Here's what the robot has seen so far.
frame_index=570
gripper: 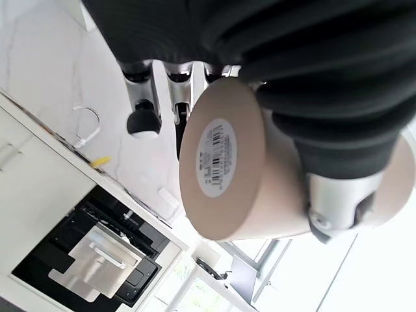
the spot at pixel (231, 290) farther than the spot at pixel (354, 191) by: 126.9 cm
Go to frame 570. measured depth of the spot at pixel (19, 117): 100.3 cm
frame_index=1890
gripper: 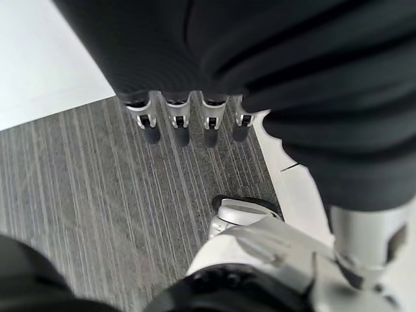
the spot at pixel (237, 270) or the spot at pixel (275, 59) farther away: The spot at pixel (237, 270)
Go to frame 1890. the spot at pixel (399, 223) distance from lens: 6.6 cm
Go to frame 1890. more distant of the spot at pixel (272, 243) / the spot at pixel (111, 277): The spot at pixel (111, 277)
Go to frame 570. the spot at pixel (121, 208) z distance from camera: 115.4 cm
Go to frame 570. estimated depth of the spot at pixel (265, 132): 7.5 cm
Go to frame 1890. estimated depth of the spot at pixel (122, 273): 64.2 cm
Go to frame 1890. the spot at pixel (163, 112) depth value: 69.7 cm
